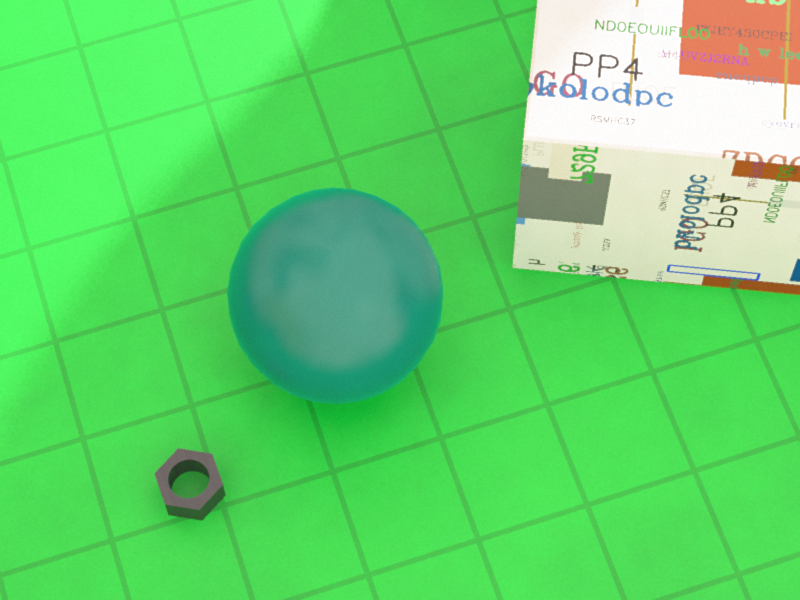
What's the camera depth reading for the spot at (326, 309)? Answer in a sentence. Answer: That's 51.3 centimeters.
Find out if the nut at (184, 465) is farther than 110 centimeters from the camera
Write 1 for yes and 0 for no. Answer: 0
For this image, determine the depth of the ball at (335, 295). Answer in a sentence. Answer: It's roughly 51.3 centimeters from the lens.
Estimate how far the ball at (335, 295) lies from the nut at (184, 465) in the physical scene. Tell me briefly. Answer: Best guess: 6.9 centimeters.
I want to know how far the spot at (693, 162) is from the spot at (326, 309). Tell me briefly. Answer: Roughly 9.9 centimeters in a straight line.
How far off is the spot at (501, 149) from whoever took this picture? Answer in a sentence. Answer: That's 59.3 centimeters.
